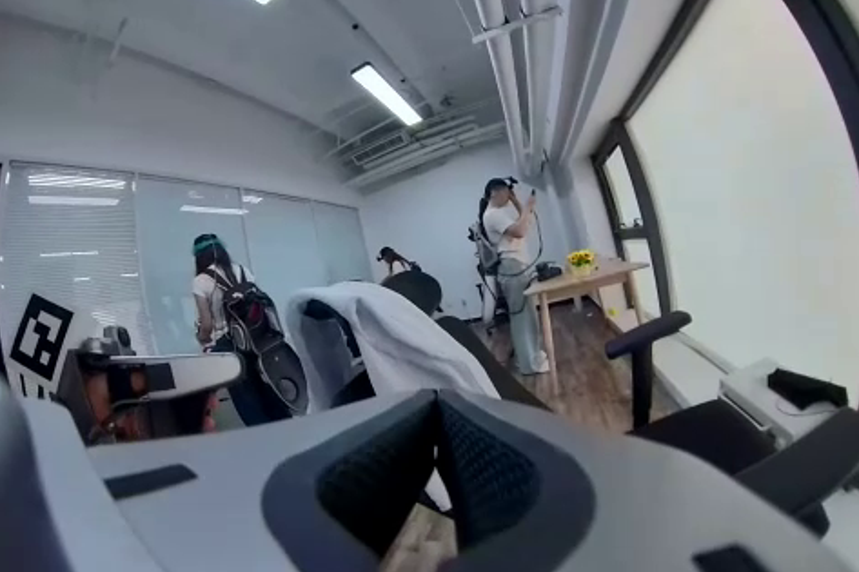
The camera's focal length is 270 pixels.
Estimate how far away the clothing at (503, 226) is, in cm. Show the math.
Real size ≈ 39.9 cm
Edges: (498, 208), (512, 257)
Apparent size = √((512 - 498)² + (257 - 208)²) = 51 px
Distance = focal length × real size / apparent size = 270 × 39.9 / 51 = 211.2 cm
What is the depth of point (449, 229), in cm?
429.9
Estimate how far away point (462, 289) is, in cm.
423.5
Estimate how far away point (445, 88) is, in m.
3.307
